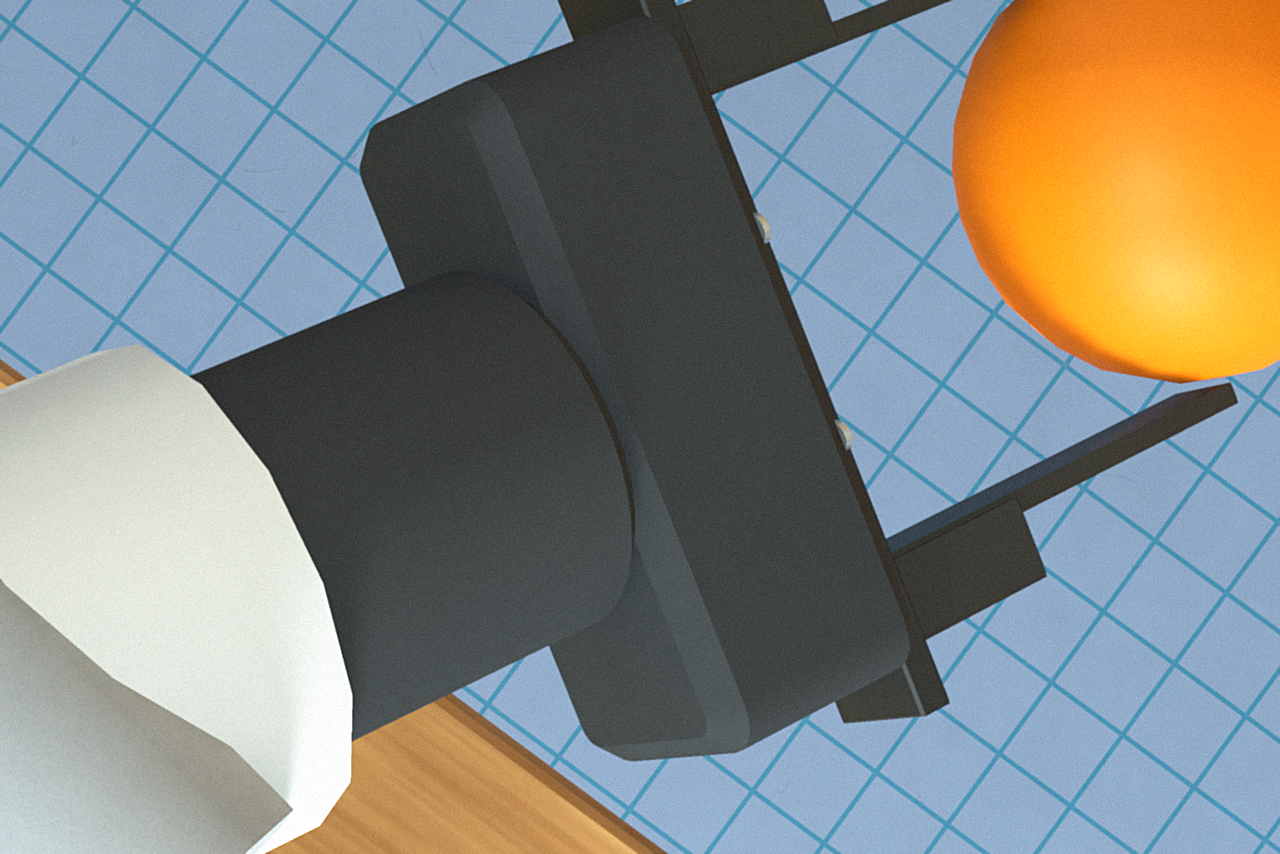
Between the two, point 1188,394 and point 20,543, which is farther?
point 1188,394

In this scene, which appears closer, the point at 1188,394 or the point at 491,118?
the point at 491,118

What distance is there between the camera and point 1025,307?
22.25 inches

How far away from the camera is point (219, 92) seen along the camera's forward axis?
64.93 inches

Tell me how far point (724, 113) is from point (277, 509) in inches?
47.89

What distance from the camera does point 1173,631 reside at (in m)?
1.639

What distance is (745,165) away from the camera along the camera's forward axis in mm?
1648

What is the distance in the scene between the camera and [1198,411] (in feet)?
1.853

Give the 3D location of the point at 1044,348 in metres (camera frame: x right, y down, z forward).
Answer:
(0.197, -0.038, 1.644)

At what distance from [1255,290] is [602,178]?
11.7 centimetres

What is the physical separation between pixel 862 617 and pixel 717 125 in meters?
0.077

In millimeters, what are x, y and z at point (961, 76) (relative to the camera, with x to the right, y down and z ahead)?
(157, -172, 1649)

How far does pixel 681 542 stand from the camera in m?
0.492

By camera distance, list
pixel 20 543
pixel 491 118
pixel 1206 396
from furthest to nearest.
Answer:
1. pixel 1206 396
2. pixel 491 118
3. pixel 20 543

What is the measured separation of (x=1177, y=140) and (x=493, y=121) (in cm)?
11.7

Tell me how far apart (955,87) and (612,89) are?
117.0 centimetres

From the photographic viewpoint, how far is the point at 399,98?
164.9cm

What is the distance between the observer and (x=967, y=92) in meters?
0.566

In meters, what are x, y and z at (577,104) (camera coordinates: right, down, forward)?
(-0.009, -0.047, 0.493)

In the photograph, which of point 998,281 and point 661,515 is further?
point 998,281

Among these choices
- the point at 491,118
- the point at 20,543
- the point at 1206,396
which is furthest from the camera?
the point at 1206,396

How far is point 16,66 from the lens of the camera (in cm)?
165.0

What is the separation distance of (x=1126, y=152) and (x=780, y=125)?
111.6cm
